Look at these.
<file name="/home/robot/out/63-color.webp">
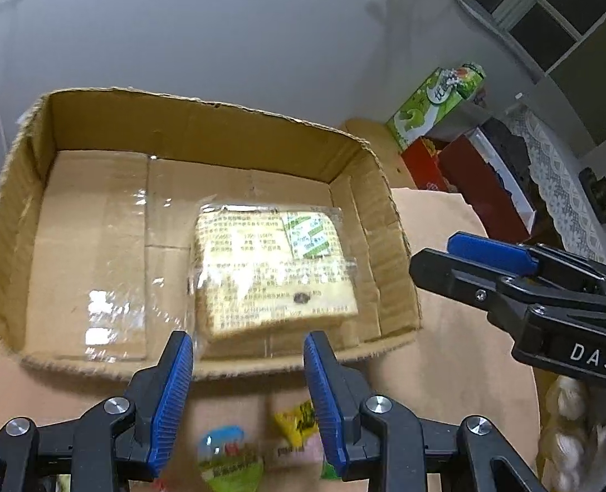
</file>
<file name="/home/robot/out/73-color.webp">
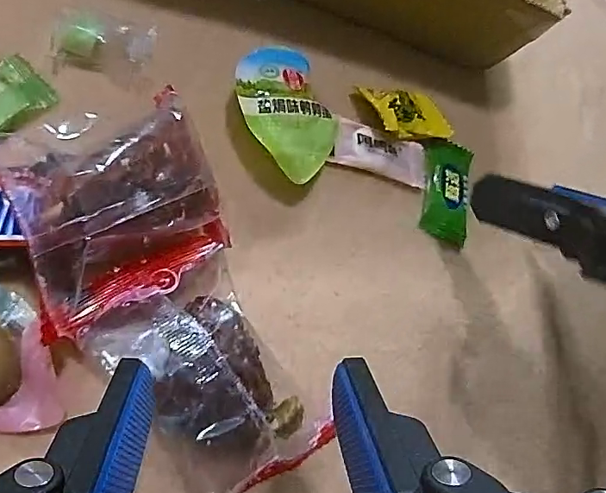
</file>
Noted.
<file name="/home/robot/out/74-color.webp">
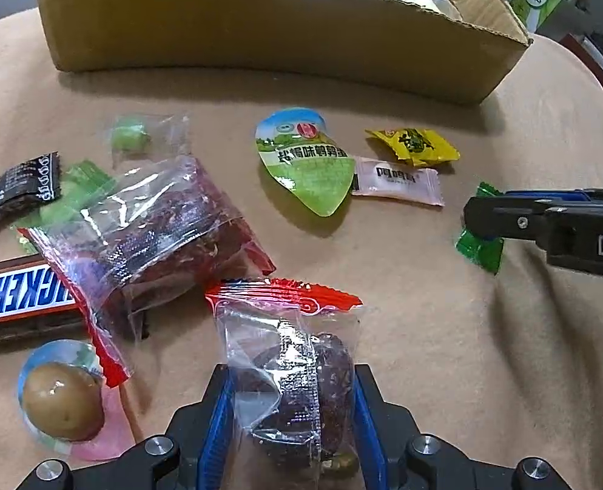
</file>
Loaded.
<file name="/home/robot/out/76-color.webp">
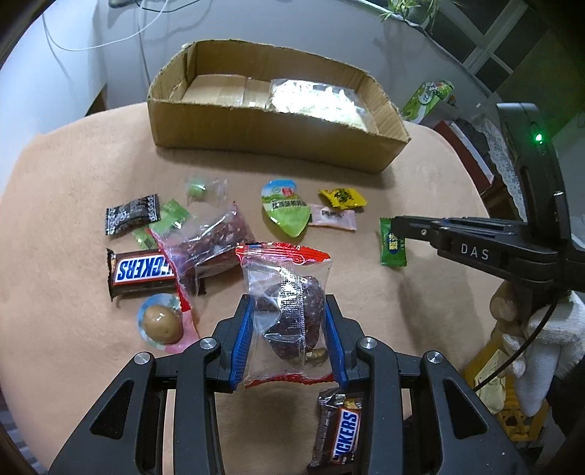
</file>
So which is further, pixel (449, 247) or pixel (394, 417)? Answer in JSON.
{"value": "pixel (449, 247)"}
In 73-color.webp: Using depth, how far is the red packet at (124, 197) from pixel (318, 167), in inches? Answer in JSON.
{"value_in": 2.9}
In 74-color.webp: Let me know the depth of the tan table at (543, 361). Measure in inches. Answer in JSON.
{"value_in": 6.0}
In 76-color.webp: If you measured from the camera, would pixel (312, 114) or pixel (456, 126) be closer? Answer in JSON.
{"value": "pixel (312, 114)"}
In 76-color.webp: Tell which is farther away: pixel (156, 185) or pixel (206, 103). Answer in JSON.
{"value": "pixel (156, 185)"}
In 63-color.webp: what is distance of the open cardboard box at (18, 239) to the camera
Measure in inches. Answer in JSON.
{"value_in": 5.7}
